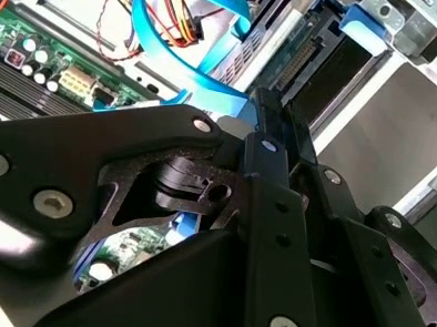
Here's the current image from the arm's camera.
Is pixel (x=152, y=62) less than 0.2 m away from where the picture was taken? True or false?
False.
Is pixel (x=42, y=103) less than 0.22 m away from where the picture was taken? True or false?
False.
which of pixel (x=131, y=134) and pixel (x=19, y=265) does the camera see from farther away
Pixel (x=131, y=134).
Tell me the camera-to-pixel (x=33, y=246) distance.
0.068 m.
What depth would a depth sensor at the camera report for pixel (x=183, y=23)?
0.239 m.
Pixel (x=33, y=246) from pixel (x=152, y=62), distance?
0.253 m.
